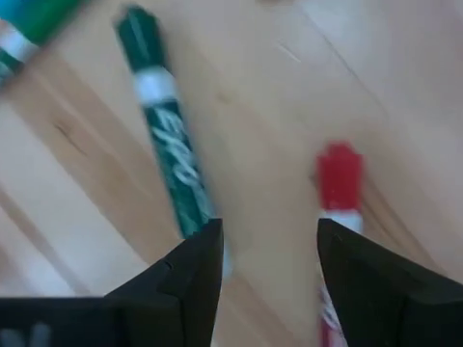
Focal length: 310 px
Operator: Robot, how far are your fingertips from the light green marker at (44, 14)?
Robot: Something like 13.5 centimetres.
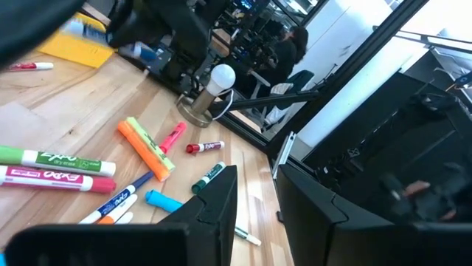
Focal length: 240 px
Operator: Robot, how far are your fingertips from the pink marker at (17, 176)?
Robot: Something like 25.5 centimetres.
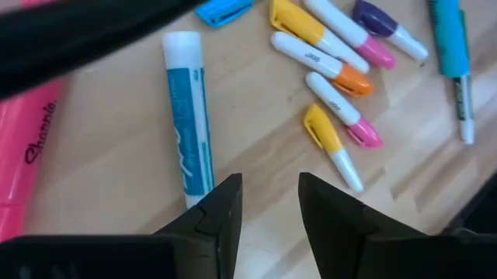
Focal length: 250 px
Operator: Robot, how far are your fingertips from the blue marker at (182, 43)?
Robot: Something like 7.6 centimetres.
